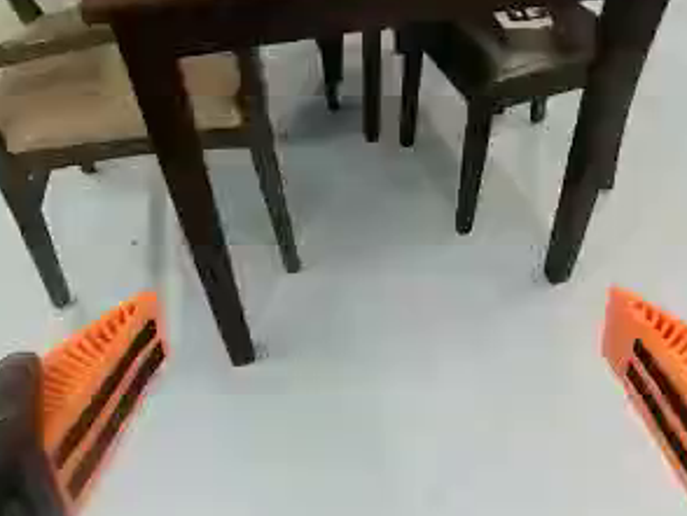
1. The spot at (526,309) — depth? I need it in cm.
Around 115.2 centimeters.
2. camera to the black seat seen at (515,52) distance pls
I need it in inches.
40.7 inches.
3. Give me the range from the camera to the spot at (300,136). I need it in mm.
Somewhere near 1567 millimeters.
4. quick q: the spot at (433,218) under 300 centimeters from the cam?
yes
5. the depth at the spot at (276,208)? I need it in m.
About 1.098 meters.
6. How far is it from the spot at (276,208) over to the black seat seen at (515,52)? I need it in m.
Roughly 0.560 meters in a straight line.
